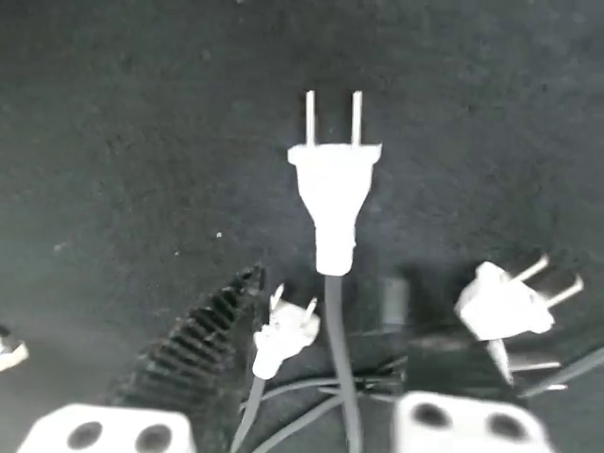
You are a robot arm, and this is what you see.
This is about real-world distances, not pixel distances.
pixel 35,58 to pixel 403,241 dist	12.6 centimeters.
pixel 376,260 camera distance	14.4 centimeters.
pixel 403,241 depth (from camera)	13.8 centimeters.
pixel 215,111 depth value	12.8 centimeters.
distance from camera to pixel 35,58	13.0 centimeters.
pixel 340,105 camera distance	11.9 centimeters.
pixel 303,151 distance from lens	12.5 centimeters.
